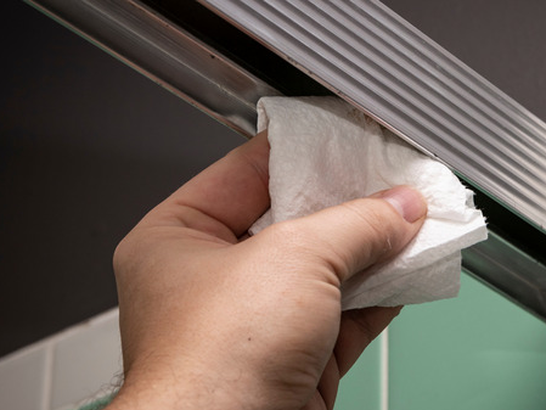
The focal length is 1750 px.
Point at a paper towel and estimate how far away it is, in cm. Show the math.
Location: (360, 170)
Edge pixels: (260, 100), (457, 275)
Apparent span = sqrt((457 - 260)**2 + (275 - 100)**2) = 264 px
Actual span ~ 10.7 cm
Depth = focal length * actual span / apparent span = 1750 * 10.7 / 264 = 70.9 cm
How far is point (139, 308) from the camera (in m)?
0.699
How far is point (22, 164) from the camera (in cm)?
101.4
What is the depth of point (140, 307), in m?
0.698
